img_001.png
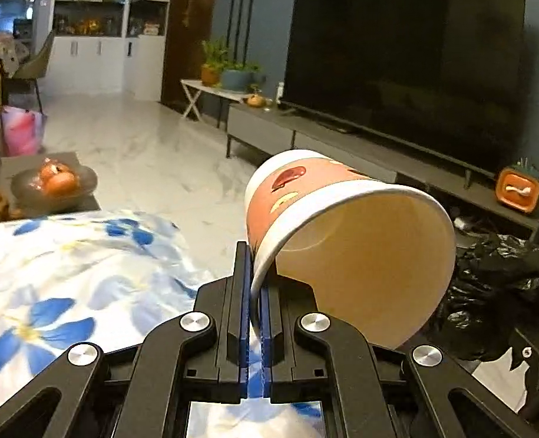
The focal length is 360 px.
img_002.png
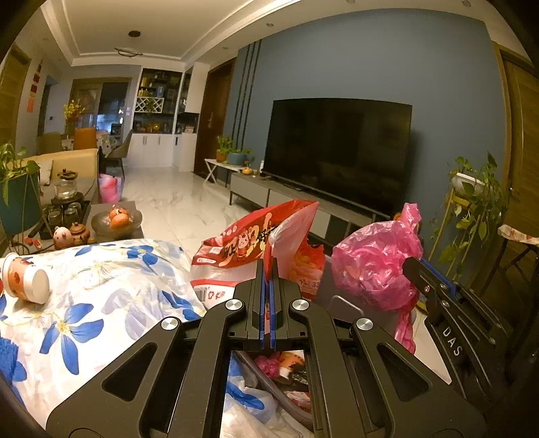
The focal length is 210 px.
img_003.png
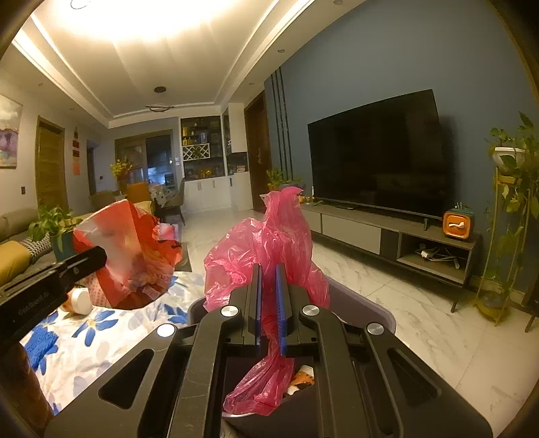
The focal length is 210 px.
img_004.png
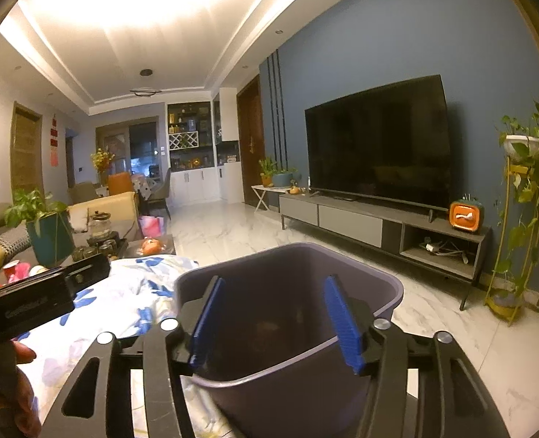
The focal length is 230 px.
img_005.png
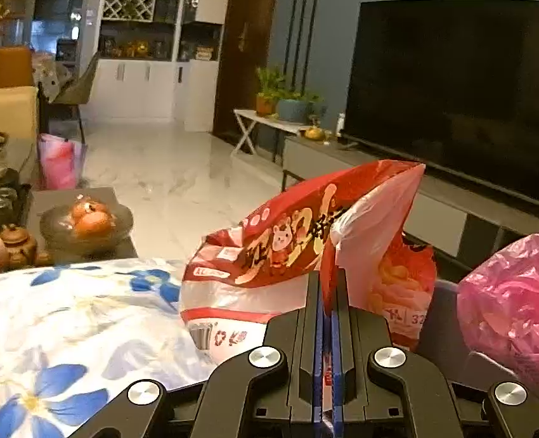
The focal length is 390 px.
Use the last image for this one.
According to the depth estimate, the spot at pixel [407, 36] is 67.7 inches from the camera.
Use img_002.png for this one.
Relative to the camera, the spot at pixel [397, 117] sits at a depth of 43.0 inches.
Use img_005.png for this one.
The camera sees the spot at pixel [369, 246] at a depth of 5.1 inches.
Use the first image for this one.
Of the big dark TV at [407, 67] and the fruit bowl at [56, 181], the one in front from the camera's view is the fruit bowl.
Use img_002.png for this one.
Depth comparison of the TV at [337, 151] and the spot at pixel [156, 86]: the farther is the spot at pixel [156, 86].
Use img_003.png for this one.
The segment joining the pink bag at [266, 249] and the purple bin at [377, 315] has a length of 7.7 inches.
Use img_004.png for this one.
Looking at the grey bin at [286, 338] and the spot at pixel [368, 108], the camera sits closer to the grey bin at [286, 338].
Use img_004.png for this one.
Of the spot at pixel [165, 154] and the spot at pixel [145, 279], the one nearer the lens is the spot at pixel [145, 279].
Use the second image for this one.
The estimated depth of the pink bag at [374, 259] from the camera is 5.9 inches.
